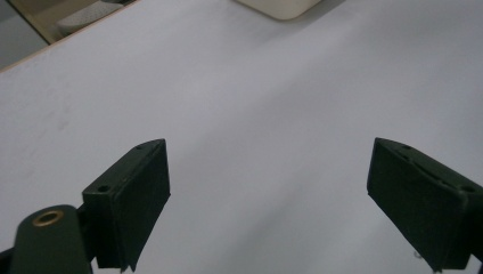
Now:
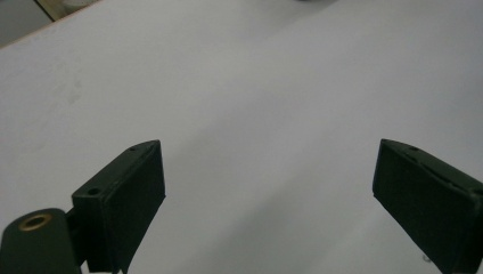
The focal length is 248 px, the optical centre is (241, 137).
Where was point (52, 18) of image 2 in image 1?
[47, 41]
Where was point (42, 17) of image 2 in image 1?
[37, 39]
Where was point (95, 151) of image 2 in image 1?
[84, 178]
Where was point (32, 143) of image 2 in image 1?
[21, 172]
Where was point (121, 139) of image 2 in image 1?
[110, 165]
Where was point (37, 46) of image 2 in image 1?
[27, 72]
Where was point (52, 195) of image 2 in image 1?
hidden
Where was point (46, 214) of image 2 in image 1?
on the gripper
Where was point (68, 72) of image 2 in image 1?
[58, 98]
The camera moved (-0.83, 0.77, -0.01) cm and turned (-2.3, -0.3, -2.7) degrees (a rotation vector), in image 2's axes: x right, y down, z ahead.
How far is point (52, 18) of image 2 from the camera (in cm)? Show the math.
Same point in image 1: (47, 41)
Lens distortion: small
Corrected for the turn = (47, 41) rotated by (2.3, 0.3, 2.7) degrees = (51, 21)
Parallax in y = 21 - 18 = 3 px, too small to triangulate
Estimated depth ~ 111.1 cm
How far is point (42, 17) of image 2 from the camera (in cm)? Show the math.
Same point in image 1: (37, 39)
Lens distortion: small
Corrected for the turn = (37, 39) rotated by (2.3, 0.3, 2.7) degrees = (41, 18)
Parallax in x = 41 - 42 = -1 px, too small to triangulate
Estimated depth ~ 108.6 cm
